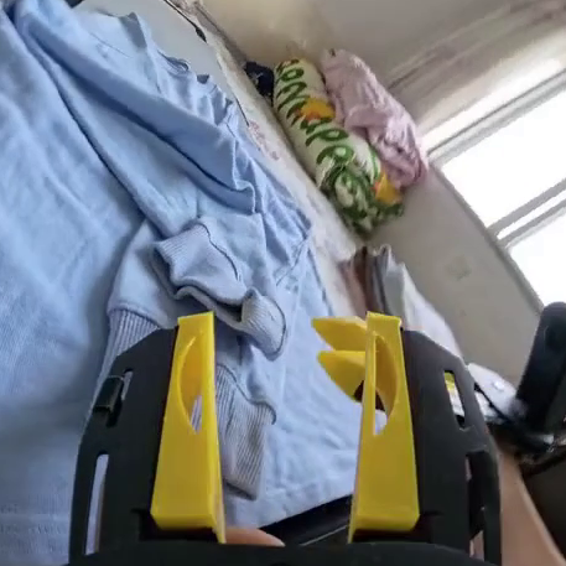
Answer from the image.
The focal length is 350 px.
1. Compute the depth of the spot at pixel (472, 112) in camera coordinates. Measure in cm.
284 cm.
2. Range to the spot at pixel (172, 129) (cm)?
50 cm.
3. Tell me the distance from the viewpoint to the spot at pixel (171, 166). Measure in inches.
20 in.
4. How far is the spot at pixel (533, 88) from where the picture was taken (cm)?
272 cm.
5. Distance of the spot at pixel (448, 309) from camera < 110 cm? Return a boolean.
False
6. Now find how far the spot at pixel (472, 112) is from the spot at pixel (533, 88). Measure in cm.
85 cm.
